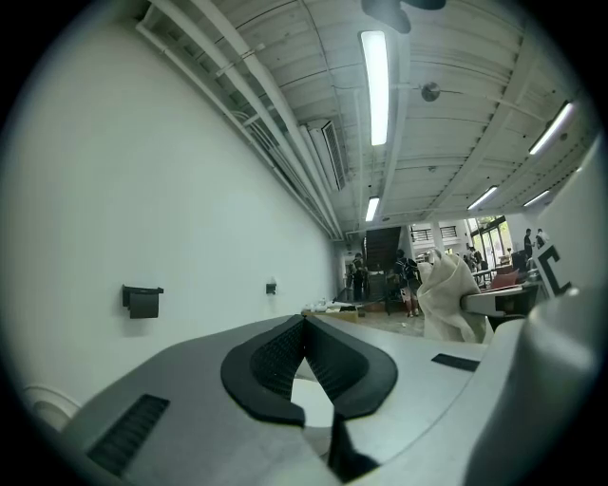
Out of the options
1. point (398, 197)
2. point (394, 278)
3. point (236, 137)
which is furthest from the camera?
point (394, 278)

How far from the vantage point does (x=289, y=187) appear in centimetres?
214.1

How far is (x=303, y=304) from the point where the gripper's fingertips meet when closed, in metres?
2.455

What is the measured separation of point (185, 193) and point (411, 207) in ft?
16.525

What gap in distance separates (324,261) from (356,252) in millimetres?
2165

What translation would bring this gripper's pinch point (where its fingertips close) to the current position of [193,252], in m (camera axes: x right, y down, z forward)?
(-0.724, 0.007, 0.686)

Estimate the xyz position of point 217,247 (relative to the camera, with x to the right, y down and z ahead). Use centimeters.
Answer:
(-65.3, 3.4, 98.6)

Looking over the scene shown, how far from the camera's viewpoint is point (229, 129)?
1125mm

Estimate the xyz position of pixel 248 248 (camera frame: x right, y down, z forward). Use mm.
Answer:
(-527, 52, 1314)

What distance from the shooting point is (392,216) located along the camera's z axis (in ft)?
13.939

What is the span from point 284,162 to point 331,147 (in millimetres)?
662

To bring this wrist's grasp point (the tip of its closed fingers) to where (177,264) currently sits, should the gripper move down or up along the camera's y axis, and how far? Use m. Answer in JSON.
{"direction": "down", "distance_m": 0.075}

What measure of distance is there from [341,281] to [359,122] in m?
5.449

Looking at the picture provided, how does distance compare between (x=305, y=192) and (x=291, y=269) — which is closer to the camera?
(x=291, y=269)

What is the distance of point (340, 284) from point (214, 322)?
5.486 meters

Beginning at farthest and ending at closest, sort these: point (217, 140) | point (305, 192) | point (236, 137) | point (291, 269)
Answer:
point (305, 192) → point (291, 269) → point (236, 137) → point (217, 140)

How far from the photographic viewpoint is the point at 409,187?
278.3 centimetres

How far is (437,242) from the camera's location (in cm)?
379.9

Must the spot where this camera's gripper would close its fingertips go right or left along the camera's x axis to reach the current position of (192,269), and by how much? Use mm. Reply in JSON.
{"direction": "left", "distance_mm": 719}

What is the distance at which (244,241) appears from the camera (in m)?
1.277

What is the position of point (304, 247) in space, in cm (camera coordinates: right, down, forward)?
(1.4, 8.8, 276.4)

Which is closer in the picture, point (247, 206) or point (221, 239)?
point (221, 239)

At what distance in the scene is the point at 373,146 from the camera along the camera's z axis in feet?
6.071

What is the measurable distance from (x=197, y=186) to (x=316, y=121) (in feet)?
4.968

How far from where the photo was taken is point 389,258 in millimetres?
5496

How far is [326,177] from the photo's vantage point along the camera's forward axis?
2.243 m
